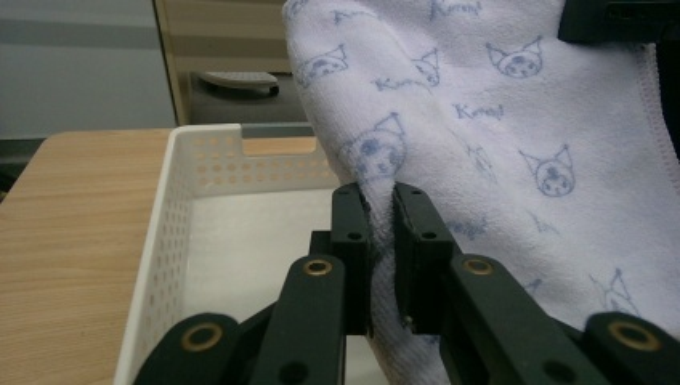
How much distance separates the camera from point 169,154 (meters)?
Approx. 0.301 m
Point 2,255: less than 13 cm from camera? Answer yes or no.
No
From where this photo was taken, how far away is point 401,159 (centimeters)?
Approx. 10.8 cm
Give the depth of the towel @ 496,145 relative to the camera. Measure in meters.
Approx. 0.152 m
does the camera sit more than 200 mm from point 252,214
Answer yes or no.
Yes
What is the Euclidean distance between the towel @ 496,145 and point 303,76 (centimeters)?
Approx. 8.8 cm
